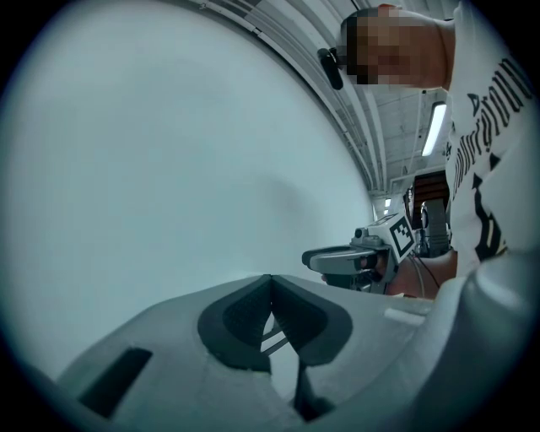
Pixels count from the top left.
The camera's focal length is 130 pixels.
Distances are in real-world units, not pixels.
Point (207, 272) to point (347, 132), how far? Estimated: 179.9 cm.
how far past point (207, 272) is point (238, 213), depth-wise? Just about 6.6 cm.
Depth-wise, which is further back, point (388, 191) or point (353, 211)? Point (388, 191) is further away.
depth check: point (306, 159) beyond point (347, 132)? no
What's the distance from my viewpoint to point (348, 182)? Its depth is about 119.0 cm.
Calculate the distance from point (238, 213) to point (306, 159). Looks like 45.5 cm.
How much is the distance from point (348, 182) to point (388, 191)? It comes to 344.5 cm.
